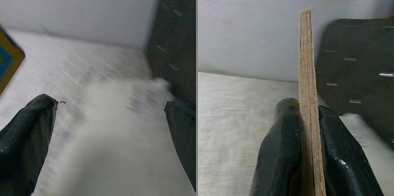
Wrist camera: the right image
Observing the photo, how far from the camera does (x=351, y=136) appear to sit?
6.7cm

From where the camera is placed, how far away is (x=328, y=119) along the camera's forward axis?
7.6 centimetres

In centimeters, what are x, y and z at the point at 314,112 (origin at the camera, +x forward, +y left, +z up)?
(7.8, -0.9, -0.7)

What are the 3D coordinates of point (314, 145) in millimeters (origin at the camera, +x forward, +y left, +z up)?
(70, -8, -20)

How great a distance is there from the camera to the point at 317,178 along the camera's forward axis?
0.210 feet

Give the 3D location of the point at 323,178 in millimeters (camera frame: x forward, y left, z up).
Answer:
(63, -10, -30)

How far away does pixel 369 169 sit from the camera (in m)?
0.059

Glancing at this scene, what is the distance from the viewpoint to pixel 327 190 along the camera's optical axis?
0.202 feet

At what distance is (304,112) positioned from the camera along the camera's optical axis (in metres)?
0.082

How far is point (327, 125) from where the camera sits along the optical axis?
72mm

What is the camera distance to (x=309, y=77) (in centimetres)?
9.4

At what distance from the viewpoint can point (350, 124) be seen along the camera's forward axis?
66.1 cm
